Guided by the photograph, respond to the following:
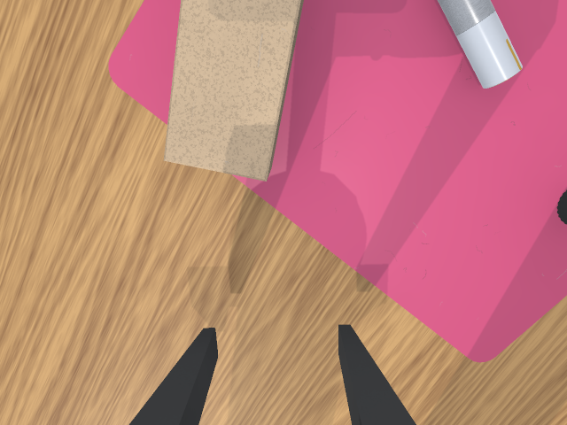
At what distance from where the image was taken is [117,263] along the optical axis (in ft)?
0.577

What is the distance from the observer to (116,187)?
16.6 cm

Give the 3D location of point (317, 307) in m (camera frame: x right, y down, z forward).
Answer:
(0.017, 0.047, 0.180)

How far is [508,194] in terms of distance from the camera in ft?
0.525

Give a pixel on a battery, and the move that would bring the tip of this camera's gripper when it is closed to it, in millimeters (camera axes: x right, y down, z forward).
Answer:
(483,40), offset (75, -122, -37)

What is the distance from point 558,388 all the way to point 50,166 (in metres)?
0.274

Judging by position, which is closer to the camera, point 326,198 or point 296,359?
point 326,198

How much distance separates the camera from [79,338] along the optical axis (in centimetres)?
18.8

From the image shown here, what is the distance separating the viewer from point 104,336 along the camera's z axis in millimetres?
187

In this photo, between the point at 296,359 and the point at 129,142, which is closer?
the point at 129,142

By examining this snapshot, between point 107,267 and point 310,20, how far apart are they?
14.5 centimetres

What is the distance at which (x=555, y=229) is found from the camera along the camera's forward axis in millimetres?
164

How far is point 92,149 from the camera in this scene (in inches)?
6.34

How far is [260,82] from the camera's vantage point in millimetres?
120

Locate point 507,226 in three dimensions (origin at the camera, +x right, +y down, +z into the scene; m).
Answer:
(0.101, 0.006, 0.164)

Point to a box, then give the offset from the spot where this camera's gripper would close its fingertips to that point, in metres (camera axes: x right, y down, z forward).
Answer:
[230,83], offset (-0.015, -0.102, -0.049)

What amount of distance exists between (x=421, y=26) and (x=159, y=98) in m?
0.110

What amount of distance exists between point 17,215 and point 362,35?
0.175m
